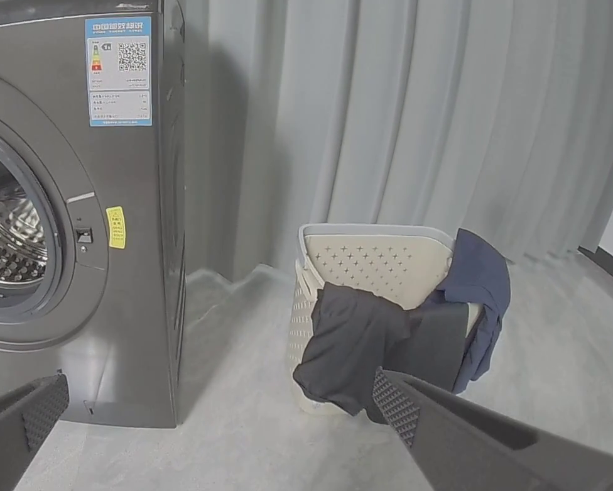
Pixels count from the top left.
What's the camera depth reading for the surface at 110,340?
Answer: 42.1 cm
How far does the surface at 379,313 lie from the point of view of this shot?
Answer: 51.7 cm
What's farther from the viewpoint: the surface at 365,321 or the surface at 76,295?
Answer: the surface at 365,321
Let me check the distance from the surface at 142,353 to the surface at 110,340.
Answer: 5.4 cm
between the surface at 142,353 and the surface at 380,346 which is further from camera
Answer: the surface at 380,346
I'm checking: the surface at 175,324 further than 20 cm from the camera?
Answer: yes
